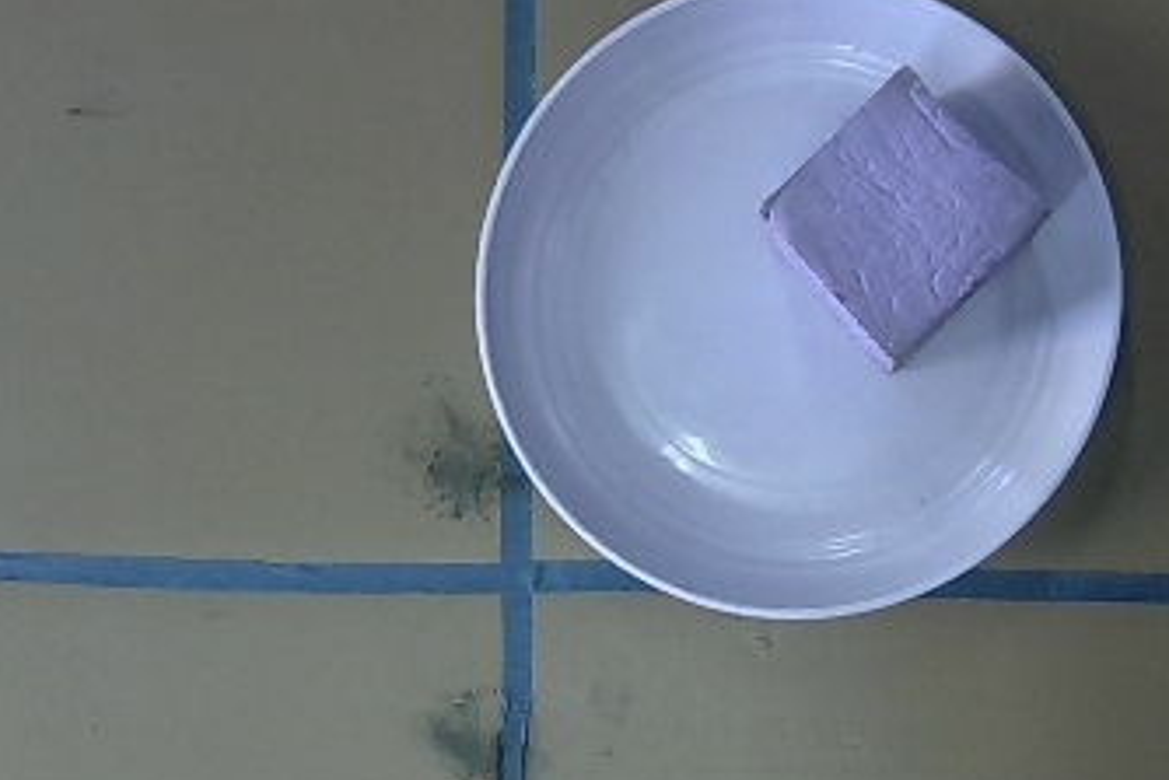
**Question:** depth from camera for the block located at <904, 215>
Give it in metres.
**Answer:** 0.454 metres

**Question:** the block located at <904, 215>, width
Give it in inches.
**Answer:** 2.3 inches

